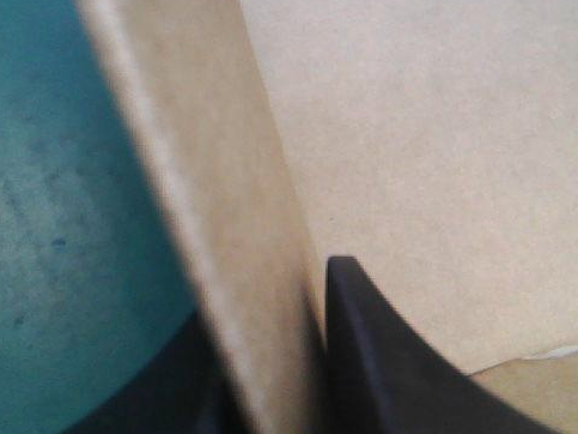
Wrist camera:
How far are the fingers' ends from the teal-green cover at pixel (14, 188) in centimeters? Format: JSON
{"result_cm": 9.6}
